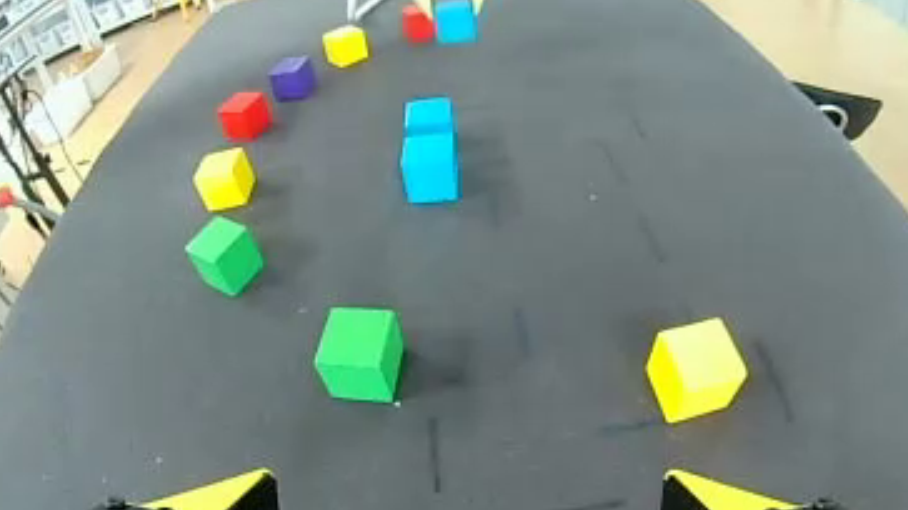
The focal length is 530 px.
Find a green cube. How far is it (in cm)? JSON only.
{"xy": [358, 351], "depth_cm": 21.5}
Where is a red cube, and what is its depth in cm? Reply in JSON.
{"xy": [248, 118], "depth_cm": 38.0}
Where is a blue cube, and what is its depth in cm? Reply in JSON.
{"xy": [431, 176], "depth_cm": 30.6}
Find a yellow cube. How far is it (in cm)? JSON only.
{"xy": [691, 368], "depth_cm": 19.9}
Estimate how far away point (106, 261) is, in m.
0.314
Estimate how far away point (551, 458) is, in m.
0.210
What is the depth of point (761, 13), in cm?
243.5
